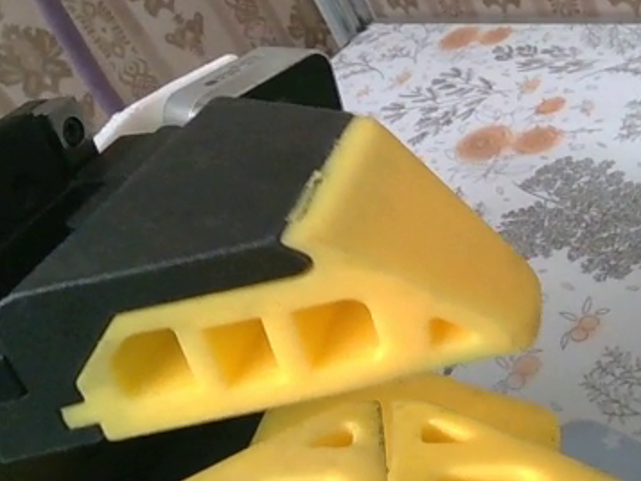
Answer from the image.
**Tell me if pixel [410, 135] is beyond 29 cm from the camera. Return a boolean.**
True

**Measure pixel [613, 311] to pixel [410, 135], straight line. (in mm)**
250 mm

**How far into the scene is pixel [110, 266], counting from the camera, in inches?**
3.4 in

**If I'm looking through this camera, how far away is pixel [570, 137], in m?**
0.448 m

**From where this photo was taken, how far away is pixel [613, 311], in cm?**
33.8 cm

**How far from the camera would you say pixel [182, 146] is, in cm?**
11.1 cm

